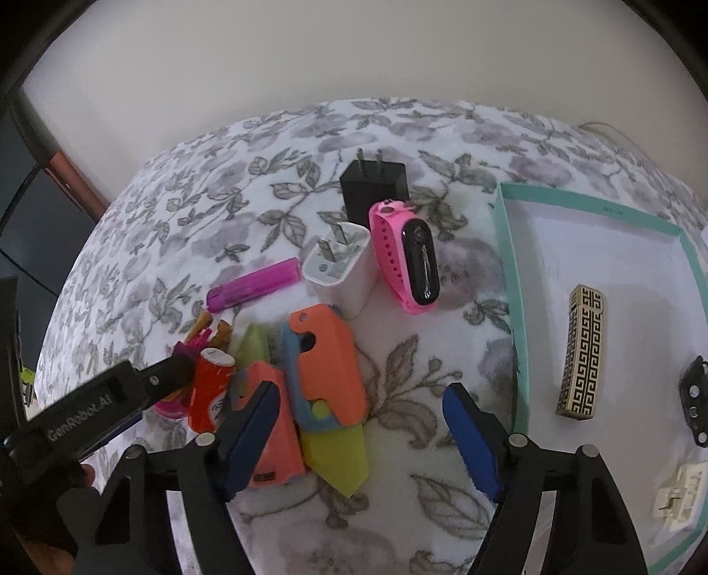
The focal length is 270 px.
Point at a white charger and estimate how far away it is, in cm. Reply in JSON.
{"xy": [340, 268], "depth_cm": 14.1}
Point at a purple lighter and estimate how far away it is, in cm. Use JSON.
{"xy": [266, 280], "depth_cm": 18.9}
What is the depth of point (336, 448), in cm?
12.7
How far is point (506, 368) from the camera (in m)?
0.139
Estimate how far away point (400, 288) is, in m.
0.165
